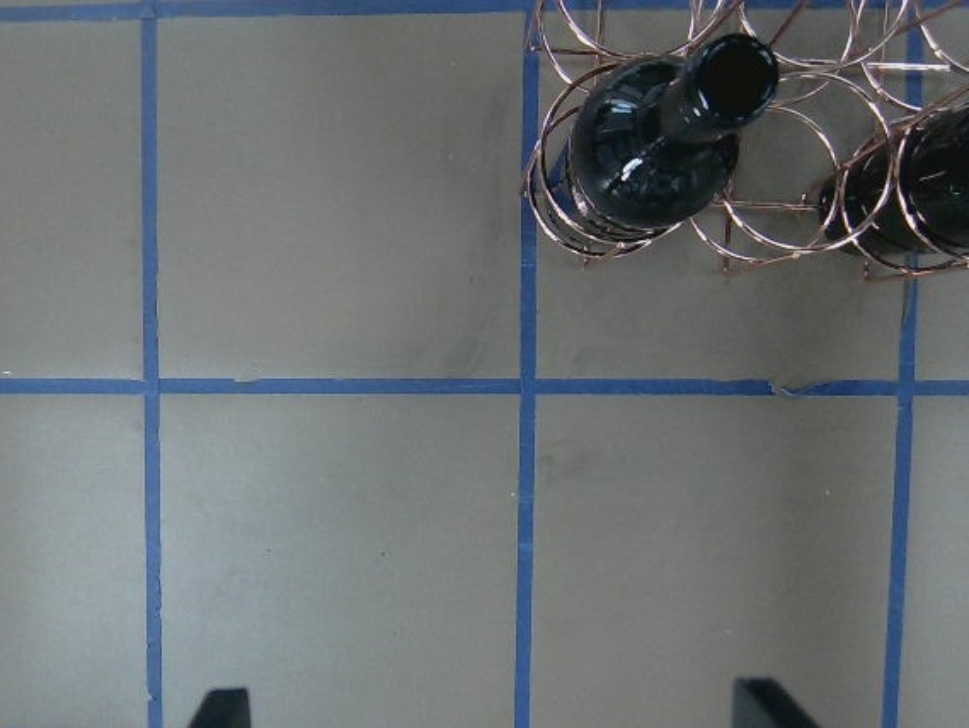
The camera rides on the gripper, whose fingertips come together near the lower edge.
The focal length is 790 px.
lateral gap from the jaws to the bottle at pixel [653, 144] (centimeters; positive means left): -7.6
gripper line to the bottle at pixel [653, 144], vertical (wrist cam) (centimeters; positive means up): +14.8
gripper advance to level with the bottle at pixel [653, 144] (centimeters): 16.3
